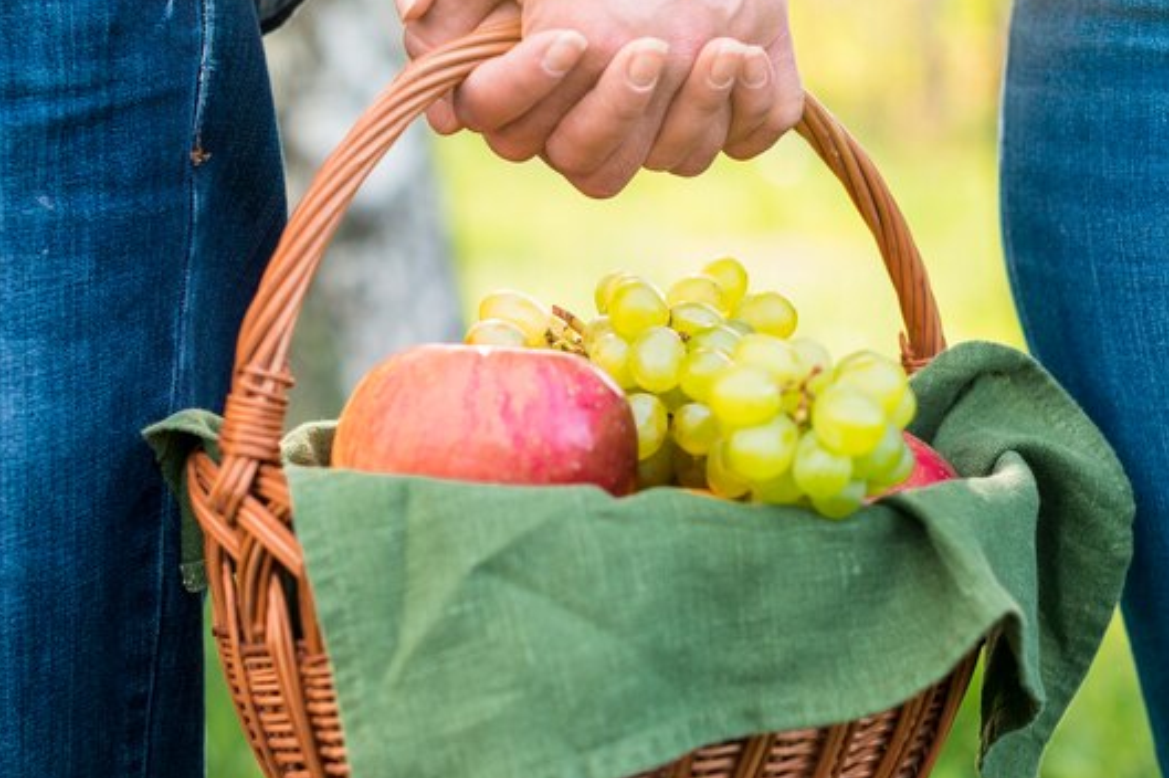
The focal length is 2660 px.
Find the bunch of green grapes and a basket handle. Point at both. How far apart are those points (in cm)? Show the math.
Bunch of green grapes: pixel (728, 390), depth ≈ 75.8 cm
Basket handle: pixel (356, 166), depth ≈ 76.4 cm
Gap in the image plane ≈ 12.4 cm
Depth gap = 76.4 - 75.8 = 0.6 cm
Total distance = √(gap in the image plane² + depth gap²) = √(12.4² + 0.6²) = 12.4 cm
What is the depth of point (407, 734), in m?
0.720
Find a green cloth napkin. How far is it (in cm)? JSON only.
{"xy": [701, 608], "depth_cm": 73.6}
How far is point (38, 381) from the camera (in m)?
0.781
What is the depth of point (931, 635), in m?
0.741
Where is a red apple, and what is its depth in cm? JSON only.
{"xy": [491, 418], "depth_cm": 75.3}
